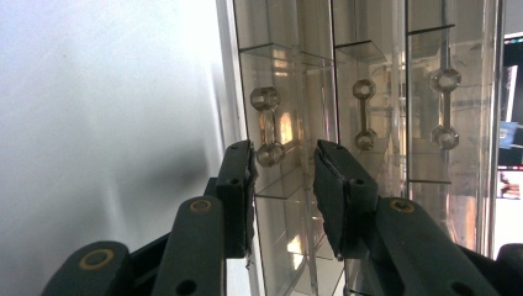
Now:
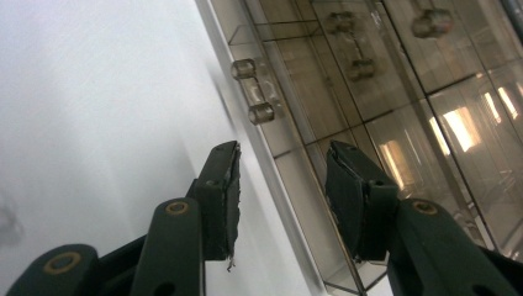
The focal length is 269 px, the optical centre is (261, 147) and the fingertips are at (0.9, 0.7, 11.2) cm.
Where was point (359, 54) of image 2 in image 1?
[367, 124]
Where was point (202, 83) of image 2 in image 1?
[205, 93]
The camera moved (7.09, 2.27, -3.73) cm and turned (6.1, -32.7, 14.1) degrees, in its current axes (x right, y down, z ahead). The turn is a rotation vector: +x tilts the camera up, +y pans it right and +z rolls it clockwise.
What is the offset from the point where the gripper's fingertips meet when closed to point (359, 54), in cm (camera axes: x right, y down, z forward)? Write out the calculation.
Same point in image 1: (367, 124)
Lens distortion: small
Corrected for the turn = (367, 124) rotated by (-6.1, 32.7, -14.1) degrees = (615, 83)
Parallax in x = 615 − 359 = 256 px
Pixels from centre = 615 − 261 = 354 px
Depth = (focal length × move right − pixels from centre × move ahead) / parallax = (269 × 7.09 − 354 × (-3.73)) / 256 = (1907.21 − (-1320.42)) / 256 = 3227.63 / 256 = 12.6 cm
Right of the camera = (x − centre x) × depth / focal length = (359 − 261) × 12.6 / 269 = 4.6 cm
Down from the camera = (y − centre y) × depth / focal length = (54 − 147) × 12.6 / 269 = -4.4 cm
From the fingertips = (right, down, depth) − fingertips = (4.6, -4.4, 12.6) − (0.9, 0.7, 11.2) = (3.7, -5.1, 1.4) cm
Between the fingers? no
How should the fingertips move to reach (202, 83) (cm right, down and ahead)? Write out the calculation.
Same point in image 1: (205, 93)
Lens distortion: small
Corrected for the turn = (205, 93) rotated by (-6.1, 32.7, -14.1) degrees = (354, 117)
Parallax in x = 354 − 202 = 152 px
Pixels from centre = 354 − 261 = 93 px
Depth = (focal length × move right − pixels from centre × move ahead) / parallax = (269 × 7.09 − 93 × (-3.73)) / 152 = (1907.21 − (-346.89)) / 152 = 2254.1 / 152 = 14.8 cm
Right of the camera = (x − centre x) × depth / focal length = (202 − 261) × 14.8 / 269 = -3.2 cm
Down from the camera = (y − centre y) × depth / focal length = (83 − 147) × 14.8 / 269 = -3.5 cm
From the fingertips = (right, down, depth) − fingertips = (-3.2, -3.5, 14.8) − (0.9, 0.7, 11.2) = (-4.1, -4.2, 3.6) cm
Between the fingers? no
